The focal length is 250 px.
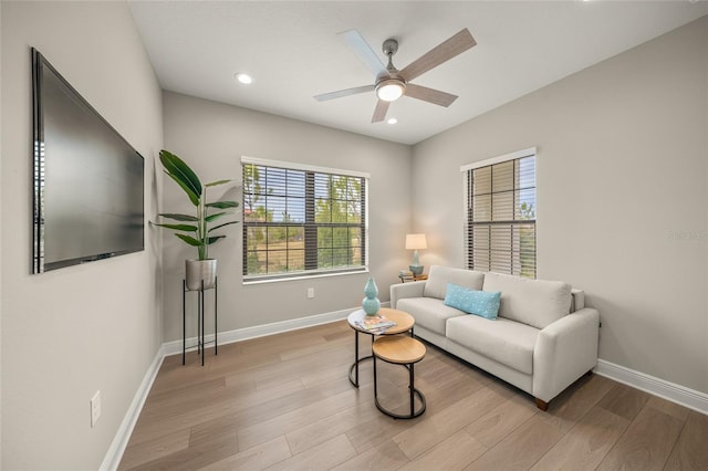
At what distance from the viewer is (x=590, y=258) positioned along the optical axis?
2395mm

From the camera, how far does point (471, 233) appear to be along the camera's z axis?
356 cm

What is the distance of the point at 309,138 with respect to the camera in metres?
3.47

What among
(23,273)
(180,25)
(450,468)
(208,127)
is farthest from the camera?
(208,127)

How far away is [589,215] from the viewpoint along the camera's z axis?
2393mm

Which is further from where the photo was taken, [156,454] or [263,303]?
[263,303]

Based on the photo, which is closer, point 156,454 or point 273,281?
point 156,454

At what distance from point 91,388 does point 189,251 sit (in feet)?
5.65

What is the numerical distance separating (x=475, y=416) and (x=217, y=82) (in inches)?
145

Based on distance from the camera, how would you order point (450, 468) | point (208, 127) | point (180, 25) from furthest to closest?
point (208, 127) → point (180, 25) → point (450, 468)

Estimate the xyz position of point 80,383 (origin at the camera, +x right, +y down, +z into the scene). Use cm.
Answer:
(-121, 66, 112)

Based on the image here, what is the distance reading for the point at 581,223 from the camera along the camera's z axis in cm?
244

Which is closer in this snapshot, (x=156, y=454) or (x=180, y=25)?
(x=156, y=454)

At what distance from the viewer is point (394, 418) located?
1.76 meters

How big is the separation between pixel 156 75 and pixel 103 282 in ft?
7.19

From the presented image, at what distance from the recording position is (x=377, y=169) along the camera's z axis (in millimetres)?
4055

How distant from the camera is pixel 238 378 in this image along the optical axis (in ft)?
7.36

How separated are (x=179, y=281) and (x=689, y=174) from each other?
179 inches

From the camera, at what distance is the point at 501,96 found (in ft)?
9.39

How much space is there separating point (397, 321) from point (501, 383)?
1.01 metres

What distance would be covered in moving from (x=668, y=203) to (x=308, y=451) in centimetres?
317

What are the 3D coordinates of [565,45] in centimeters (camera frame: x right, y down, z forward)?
(175, -157, 209)

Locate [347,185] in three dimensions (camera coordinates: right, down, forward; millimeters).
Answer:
(-93, -767, 3848)
